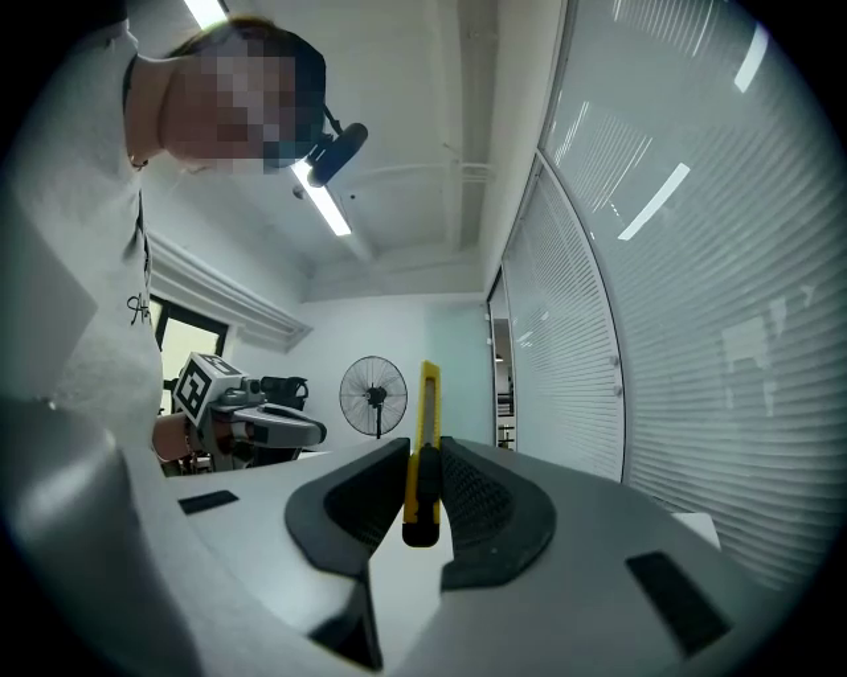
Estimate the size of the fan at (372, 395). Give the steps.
Real size ≈ 73.1 cm
Edge pixels: (347, 370), (398, 421)
Size in the image = sqrt((398 - 347)^2 + (421 - 370)^2) = 72 px
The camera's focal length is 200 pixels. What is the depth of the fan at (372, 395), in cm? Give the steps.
Depth = focal length * real size / size in the image = 200 * 73.1 / 72 = 203.1 cm
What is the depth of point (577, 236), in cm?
69.6
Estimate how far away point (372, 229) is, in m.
2.84
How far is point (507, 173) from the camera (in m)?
1.38
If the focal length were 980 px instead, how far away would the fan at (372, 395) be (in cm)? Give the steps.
Depth = focal length * real size / size in the image = 980 * 73.1 / 72 = 995.0 cm
